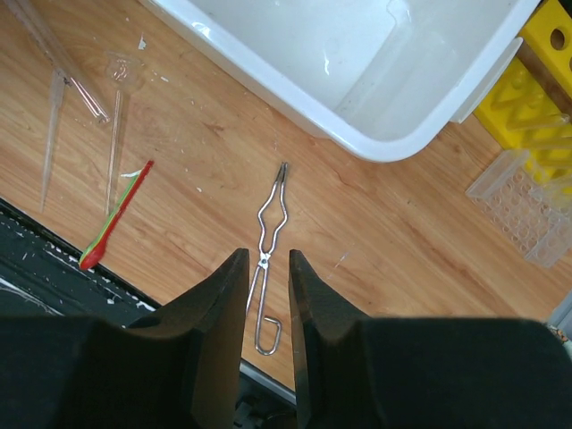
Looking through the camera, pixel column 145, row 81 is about 37.6 centimetres away.
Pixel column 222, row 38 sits 21.3 centimetres from the camera.
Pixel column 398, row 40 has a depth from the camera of 39.6 centimetres.
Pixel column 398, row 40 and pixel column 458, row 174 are 17.8 centimetres apart.
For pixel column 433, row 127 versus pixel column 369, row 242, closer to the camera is pixel column 433, row 127.
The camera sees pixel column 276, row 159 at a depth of 40.4 centimetres.
